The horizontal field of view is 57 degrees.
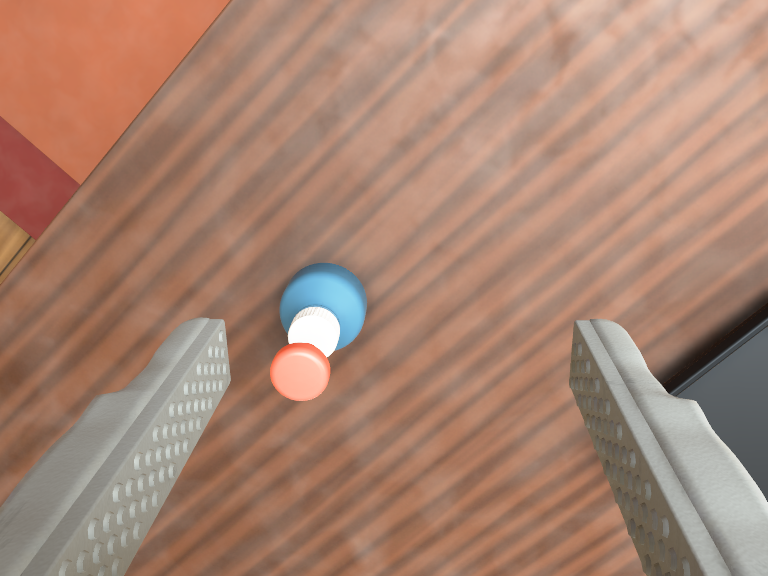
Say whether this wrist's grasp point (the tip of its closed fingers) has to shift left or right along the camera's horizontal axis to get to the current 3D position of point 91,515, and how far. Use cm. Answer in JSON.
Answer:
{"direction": "left", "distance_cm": 4.5}

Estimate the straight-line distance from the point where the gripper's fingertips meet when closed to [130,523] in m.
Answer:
0.073

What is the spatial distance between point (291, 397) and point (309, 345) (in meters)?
0.032

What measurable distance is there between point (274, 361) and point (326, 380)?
3.1 centimetres

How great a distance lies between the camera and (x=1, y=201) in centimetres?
131.4

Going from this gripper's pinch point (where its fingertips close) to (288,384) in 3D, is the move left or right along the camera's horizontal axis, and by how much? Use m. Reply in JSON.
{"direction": "left", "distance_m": 0.058}

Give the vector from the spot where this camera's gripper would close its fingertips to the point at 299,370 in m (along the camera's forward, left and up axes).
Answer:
(0.231, 0.051, -0.032)

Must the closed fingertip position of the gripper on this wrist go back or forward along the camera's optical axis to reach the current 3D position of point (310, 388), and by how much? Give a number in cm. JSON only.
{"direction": "forward", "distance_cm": 23.4}

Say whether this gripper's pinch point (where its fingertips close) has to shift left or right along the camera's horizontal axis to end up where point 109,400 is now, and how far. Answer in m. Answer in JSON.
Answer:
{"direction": "left", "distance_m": 0.053}

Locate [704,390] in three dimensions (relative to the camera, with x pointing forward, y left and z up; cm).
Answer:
(49.5, -22.5, -7.2)

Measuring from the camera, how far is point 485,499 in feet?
1.838

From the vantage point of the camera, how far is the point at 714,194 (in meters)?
0.468

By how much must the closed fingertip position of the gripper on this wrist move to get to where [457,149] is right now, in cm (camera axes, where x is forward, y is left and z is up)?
(30.0, -4.6, 10.7)

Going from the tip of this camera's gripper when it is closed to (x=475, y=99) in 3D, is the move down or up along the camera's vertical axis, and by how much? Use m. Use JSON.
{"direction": "up", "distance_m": 0.137}

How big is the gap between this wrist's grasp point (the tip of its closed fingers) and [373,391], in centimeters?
37.1

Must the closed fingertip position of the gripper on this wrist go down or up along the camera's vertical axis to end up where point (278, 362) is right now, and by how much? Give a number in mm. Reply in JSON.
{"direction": "down", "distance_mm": 27}

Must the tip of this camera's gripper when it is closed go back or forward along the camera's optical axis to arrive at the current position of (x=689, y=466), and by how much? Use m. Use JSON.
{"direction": "back", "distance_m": 0.062}

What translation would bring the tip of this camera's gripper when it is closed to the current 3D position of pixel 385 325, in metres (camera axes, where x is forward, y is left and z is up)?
(0.346, 0.002, -0.012)

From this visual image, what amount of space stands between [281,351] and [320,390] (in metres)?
0.032

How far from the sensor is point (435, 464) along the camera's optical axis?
55.2 cm
